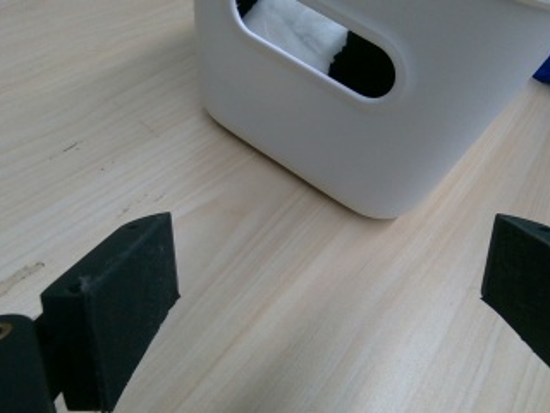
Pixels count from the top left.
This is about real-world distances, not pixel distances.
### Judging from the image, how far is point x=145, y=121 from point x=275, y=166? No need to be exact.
My estimate is 9cm.

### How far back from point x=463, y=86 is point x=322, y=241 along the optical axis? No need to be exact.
Something like 7cm.

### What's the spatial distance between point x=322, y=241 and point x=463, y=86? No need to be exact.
I get 11cm.

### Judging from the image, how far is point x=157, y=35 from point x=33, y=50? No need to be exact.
9cm or so.

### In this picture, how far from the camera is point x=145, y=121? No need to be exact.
Estimated at 25cm.

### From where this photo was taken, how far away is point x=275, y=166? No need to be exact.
Point x=275, y=166 sits about 25cm away.

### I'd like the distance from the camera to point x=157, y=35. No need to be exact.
Approximately 31cm.

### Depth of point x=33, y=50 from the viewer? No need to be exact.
28cm, roughly.

